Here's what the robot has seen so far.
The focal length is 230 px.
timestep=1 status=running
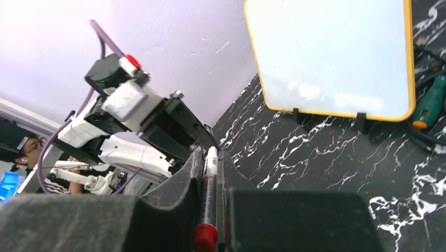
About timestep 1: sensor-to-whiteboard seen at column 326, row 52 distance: 40 centimeters.
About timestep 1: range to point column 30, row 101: 70 centimeters.
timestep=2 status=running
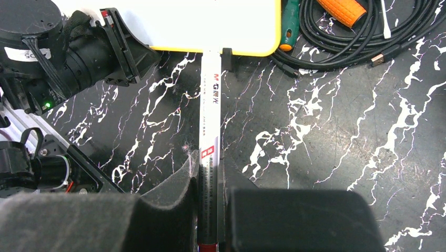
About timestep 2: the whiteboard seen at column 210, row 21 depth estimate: 30 centimeters.
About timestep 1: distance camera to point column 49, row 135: 73 centimeters.
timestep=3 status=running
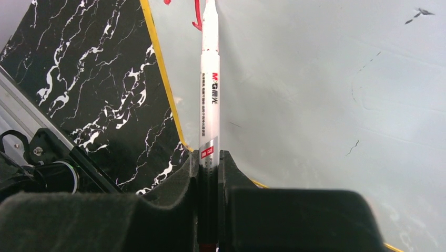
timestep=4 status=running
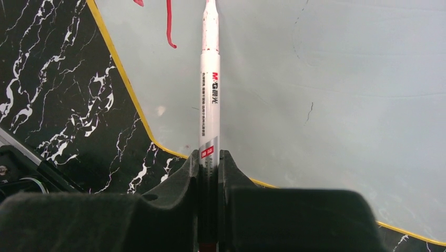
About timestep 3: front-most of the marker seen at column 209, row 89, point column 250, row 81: The marker seen at column 209, row 89.
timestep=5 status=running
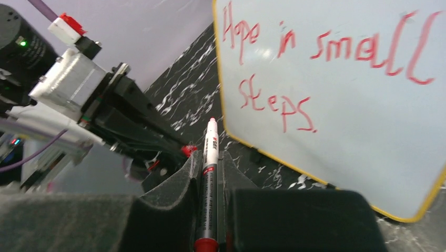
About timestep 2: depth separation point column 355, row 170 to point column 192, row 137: 9 centimeters.
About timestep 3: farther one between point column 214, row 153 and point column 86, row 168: Point column 86, row 168.
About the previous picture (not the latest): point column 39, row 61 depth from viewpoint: 36 centimeters.
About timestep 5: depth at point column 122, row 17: 66 centimeters.
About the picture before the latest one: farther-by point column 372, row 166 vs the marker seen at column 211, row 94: 7 centimeters.
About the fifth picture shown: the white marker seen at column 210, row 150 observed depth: 15 centimeters.
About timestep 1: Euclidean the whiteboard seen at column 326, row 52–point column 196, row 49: 47 centimeters.
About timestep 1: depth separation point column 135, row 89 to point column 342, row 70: 14 centimeters.
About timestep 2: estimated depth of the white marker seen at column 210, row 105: 11 centimeters.
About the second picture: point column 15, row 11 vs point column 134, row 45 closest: Point column 15, row 11.
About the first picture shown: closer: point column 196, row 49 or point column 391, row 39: Point column 391, row 39.
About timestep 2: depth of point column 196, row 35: 32 centimeters.
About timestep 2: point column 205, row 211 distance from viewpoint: 9 centimeters.
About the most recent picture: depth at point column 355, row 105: 28 centimeters.
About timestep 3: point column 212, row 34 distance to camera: 11 centimeters.
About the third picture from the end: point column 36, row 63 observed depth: 39 centimeters.
